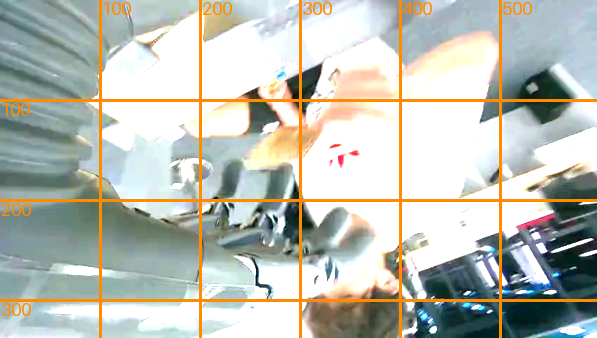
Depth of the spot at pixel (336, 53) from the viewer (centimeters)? ~58.8 cm
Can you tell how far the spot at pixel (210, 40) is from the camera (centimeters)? ~21.4 cm
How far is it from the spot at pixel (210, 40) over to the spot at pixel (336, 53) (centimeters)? ~42.0 cm
